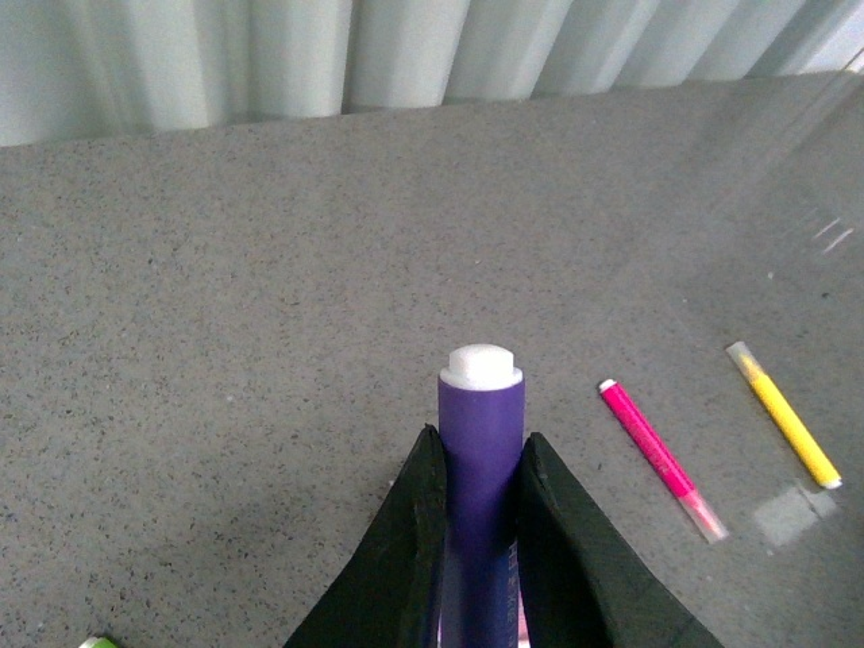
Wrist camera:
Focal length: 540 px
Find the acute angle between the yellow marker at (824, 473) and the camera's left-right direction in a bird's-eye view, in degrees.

70 deg

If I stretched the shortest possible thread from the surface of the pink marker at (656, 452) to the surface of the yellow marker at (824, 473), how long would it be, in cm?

10 centimetres

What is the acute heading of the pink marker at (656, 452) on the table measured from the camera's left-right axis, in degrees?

56 deg

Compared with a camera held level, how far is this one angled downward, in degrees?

52 deg

